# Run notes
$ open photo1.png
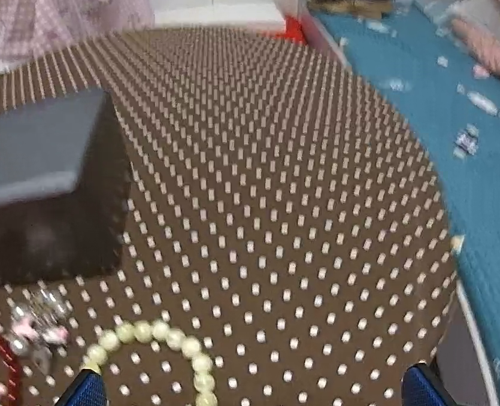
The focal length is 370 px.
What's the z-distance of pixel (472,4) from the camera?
Around 113.6 cm.
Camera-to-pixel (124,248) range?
Around 21.0 cm.
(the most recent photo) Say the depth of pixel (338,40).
Around 115.0 cm.
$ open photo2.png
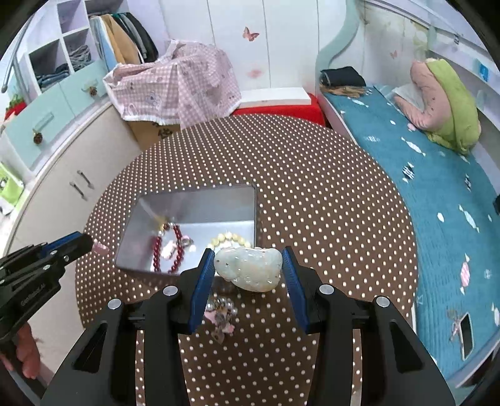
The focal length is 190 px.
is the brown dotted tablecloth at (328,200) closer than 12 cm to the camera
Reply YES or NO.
NO.
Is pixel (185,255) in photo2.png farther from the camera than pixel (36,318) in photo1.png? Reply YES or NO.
YES.
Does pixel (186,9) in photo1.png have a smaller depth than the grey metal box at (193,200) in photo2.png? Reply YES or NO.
NO.
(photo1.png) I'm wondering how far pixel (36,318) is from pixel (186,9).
Around 160.6 cm.
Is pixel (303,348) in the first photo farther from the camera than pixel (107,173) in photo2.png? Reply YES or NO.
NO.
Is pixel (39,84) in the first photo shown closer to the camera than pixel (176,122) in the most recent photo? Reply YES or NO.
YES.
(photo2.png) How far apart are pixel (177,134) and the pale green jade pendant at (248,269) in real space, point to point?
Around 41.6 cm.
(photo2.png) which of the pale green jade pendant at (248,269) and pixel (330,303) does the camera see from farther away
The pale green jade pendant at (248,269).
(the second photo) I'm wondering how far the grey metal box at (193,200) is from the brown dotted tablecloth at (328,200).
Around 17.6 cm.
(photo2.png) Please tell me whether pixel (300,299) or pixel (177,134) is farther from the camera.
Pixel (177,134).
